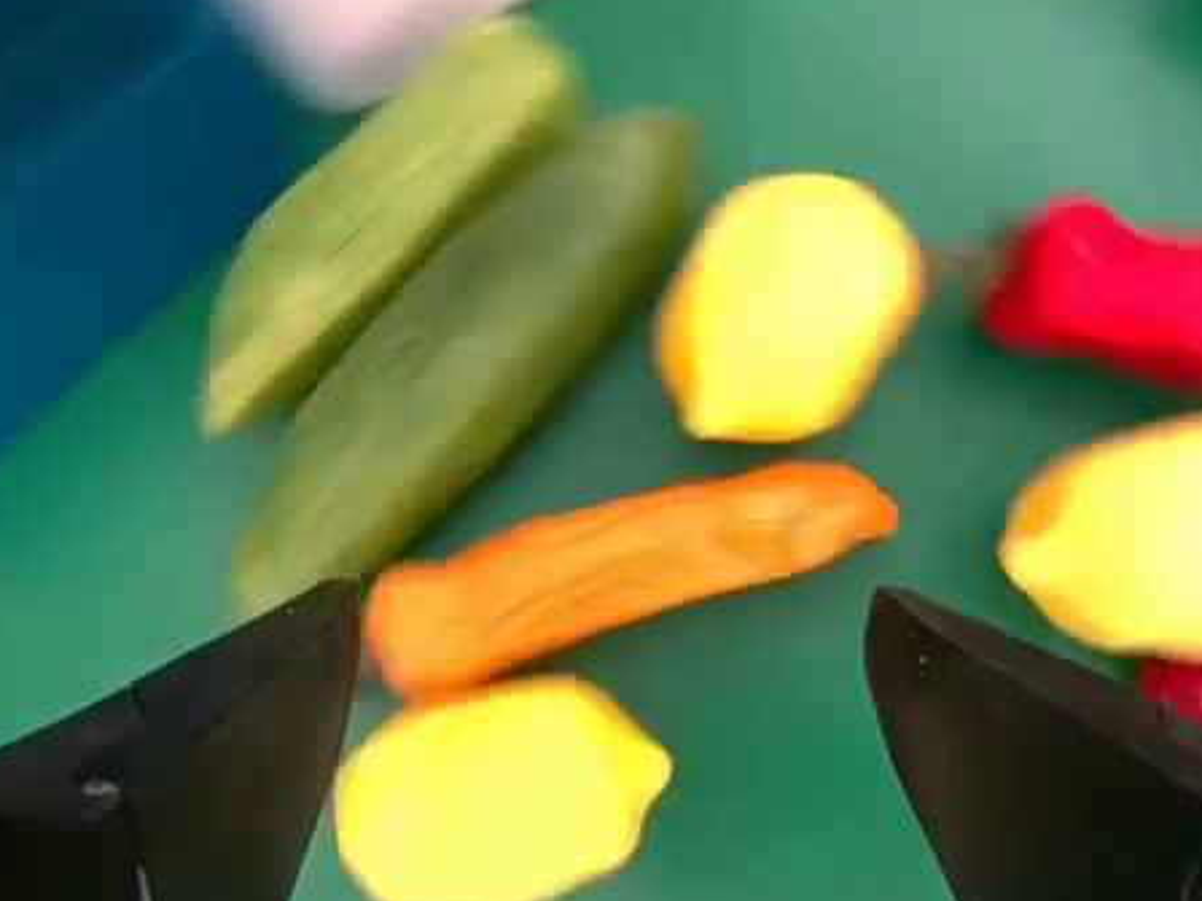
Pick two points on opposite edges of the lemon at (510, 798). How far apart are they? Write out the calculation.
Physical span: about 6.8 cm
Opposite edges: (337, 848), (668, 754)
Span in pixels = sqrt((668 - 337)^2 + (848 - 754)^2) = 344 px
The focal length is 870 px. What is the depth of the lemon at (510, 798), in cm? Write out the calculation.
Distance from the camera = focal length * physical span / span in pixels = 870 * 6.8 / 344 = 17.2 cm
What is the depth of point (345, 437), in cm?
19.6
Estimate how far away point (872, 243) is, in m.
0.18
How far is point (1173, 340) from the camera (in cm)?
18.0
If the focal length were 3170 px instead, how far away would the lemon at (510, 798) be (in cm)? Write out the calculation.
Distance from the camera = focal length * physical span / span in pixels = 3170 * 6.8 / 344 = 62.7 cm
